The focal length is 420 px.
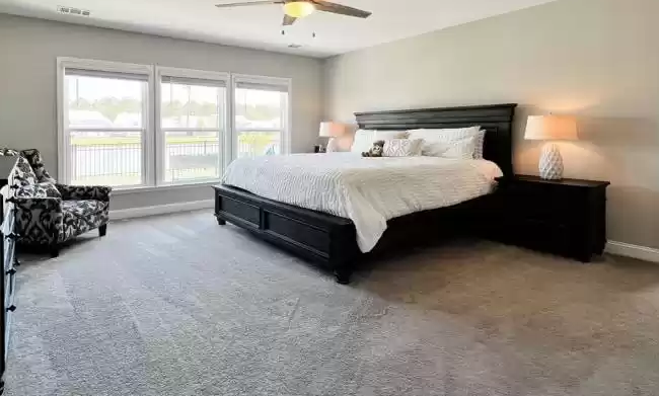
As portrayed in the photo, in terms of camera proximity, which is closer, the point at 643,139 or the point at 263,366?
the point at 263,366

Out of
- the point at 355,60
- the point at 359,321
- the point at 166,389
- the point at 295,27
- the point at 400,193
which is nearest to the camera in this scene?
the point at 166,389

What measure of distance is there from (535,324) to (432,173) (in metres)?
1.74

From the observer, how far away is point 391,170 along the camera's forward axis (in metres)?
3.76

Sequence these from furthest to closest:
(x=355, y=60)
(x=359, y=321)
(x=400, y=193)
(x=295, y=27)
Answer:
(x=355, y=60), (x=295, y=27), (x=400, y=193), (x=359, y=321)

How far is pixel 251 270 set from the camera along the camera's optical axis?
3472mm

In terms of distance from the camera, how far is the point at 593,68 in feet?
13.9

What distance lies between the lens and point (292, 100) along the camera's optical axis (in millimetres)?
7032

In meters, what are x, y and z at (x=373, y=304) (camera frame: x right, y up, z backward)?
(0.29, -0.72, -2.89)

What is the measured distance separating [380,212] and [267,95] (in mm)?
4043

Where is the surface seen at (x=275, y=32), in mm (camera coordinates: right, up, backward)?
(-741, 2230, -5461)

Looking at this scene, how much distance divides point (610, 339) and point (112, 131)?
5.48 m

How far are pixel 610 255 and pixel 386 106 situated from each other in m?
3.36

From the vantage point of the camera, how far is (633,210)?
4.13 meters

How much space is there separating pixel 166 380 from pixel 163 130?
4.47m

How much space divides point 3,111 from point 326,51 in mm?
4566

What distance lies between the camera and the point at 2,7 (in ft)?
13.3

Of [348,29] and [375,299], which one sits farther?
[348,29]

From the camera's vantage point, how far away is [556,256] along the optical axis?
4.15 m

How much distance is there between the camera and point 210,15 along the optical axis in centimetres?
457

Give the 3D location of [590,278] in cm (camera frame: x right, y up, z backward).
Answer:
(206, -63, -355)

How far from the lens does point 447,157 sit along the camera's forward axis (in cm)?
496

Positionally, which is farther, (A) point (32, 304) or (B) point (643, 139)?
(B) point (643, 139)
